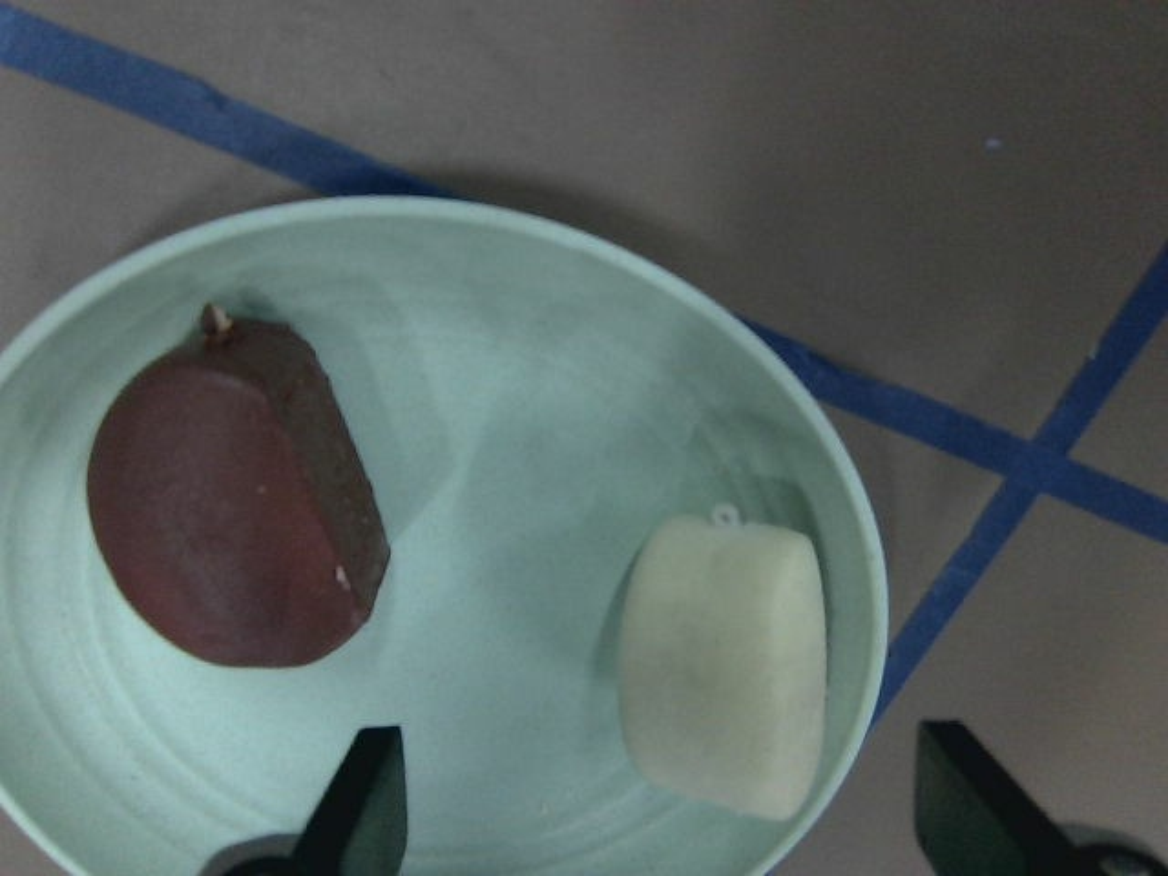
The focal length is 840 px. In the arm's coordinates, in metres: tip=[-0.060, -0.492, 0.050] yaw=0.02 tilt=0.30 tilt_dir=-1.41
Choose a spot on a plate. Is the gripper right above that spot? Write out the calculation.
Plate: pixel (544, 396)
Spot straight below the gripper: (645, 691)
Offset right in the image ≈ -0.019 m
Offset up in the image ≈ 0.054 m
Image right, in the arm's axes = (cos(yaw), sin(yaw)) = (cos(0.02), sin(0.02)) = (1.000, 0.020)
Image up, in the arm's axes = (-sin(yaw), cos(yaw)) = (-0.020, 1.000)
Move = offset right × image right + offset up × image up = -0.019 × (1.000, 0.020) + 0.054 × (-0.020, 1.000) = (-0.020, 0.054) m
Target = tip + move = (-0.060, -0.492) + (-0.020, 0.054) = (-0.080, -0.438) m
Distance to move = √((-0.020)² + 0.054²) = 0.058 m
Lined up (within 0.02 m)? 0.058 ≥ 0.02, so no
